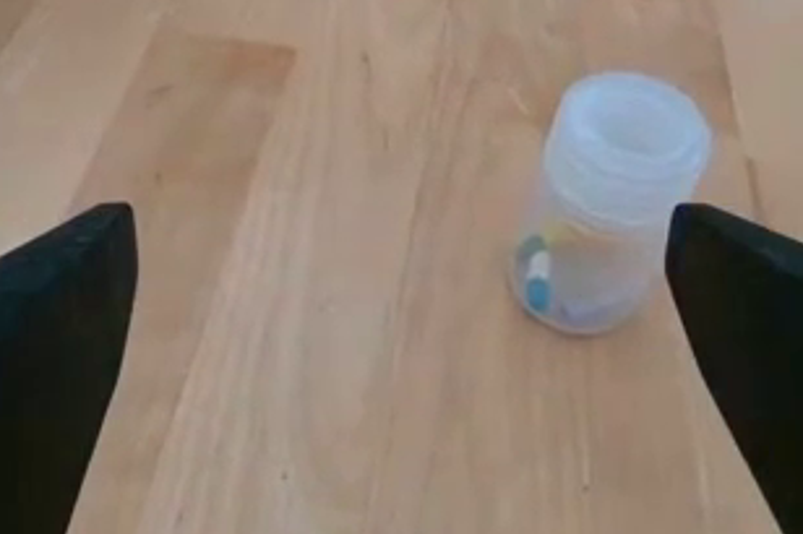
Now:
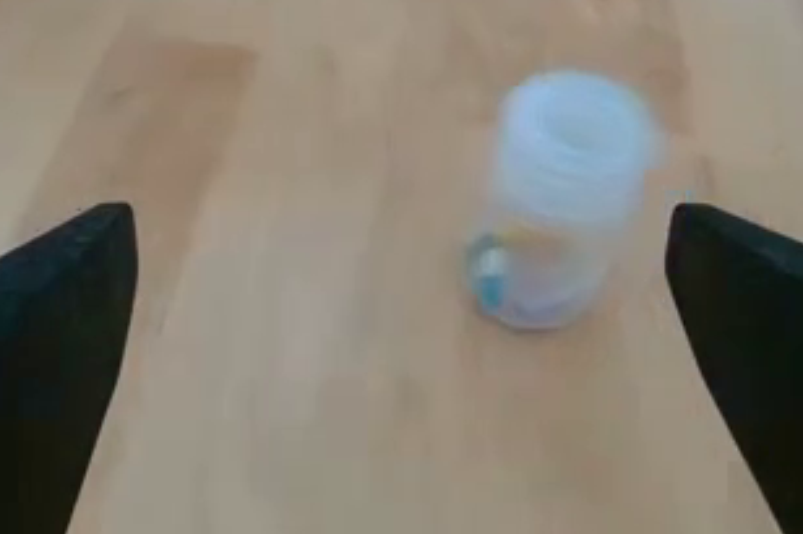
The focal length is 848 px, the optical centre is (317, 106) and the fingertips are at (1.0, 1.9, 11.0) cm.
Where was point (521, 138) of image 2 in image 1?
[569, 139]
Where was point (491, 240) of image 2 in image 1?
[539, 243]
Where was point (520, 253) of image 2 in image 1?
[567, 256]
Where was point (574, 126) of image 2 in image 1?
[624, 127]
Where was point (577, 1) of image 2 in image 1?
out of view
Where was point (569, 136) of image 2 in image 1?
[619, 138]
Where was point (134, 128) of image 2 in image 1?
[174, 125]
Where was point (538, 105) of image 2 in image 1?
[587, 106]
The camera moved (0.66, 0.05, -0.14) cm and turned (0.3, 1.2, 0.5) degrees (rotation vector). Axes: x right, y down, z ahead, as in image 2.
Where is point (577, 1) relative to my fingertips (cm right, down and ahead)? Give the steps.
Same point in image 1: out of view, so can't triangulate
Depth by eye ≈ 30.3 cm
Right of the camera = (x - centre x) * depth / focal length = (577 - 317) * 30.3 / 848 = 9.3 cm
Down from the camera = (y - centre y) * depth / focal length = (1 - 106) * 30.3 / 848 = -3.8 cm
Offset = (right, down, depth) - fingertips = (9.3, -3.8, 30.3) - (1.0, 1.9, 11.0) = (8.3, -5.7, 19.3) cm
Would closing now pinch that exact spot? no
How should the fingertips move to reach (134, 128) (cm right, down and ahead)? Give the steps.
Same point in image 1: (174, 125)
Lens distortion: small
With the camera's turn undone = (174, 125) rotated by (-0.3, -1.2, -0.5) degrees = (156, 131)
Parallax in x = 156 - 134 = 22 px
Pixels from centre = 156 - 317 = -161 px
Depth = (focal length * move right - pixels from centre * move ahead) / parallax = (848 * 0.66 - (-161) * (-0.14)) / 22 = (559.68 - 22.54) / 22 = 537.14 / 22 = 24.4 cm
Right of the camera = (x - centre x) * depth / focal length = (134 - 317) * 24.4 / 848 = -5.3 cm
Down from the camera = (y - centre y) * depth / focal length = (128 - 106) * 24.4 / 848 = 0.6 cm
Offset = (right, down, depth) - fingertips = (-5.3, 0.6, 24.4) - (1.0, 1.9, 11.0) = (-6.3, -1.3, 13.4) cm
Would closing now pinch that exact spot? no
